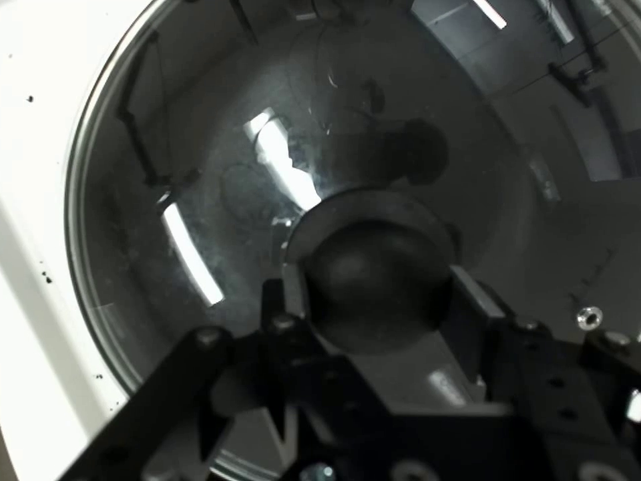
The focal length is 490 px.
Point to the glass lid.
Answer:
[199, 167]

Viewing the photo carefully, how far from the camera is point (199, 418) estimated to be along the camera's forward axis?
9.6 centimetres

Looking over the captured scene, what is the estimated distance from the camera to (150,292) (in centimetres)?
23.8

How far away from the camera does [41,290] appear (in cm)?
34.3

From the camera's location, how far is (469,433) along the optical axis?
9.4cm

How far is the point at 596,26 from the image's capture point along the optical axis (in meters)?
0.202

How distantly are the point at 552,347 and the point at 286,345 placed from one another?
0.207ft

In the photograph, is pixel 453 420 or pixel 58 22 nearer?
pixel 453 420

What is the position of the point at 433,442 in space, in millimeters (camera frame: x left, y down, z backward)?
(-20, 36, -90)

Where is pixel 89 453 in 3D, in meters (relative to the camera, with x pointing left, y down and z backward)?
(0.039, 0.036, -0.080)

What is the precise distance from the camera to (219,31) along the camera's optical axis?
22.1cm

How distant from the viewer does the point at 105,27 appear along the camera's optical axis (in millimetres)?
291

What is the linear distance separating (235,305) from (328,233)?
0.094 m

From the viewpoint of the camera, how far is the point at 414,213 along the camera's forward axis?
0.176 metres

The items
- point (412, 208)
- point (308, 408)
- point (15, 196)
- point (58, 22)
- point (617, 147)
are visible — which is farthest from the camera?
point (15, 196)

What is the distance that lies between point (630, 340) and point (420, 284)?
0.056m

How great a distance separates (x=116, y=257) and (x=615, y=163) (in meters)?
0.229

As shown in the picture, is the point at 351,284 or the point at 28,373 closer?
the point at 351,284
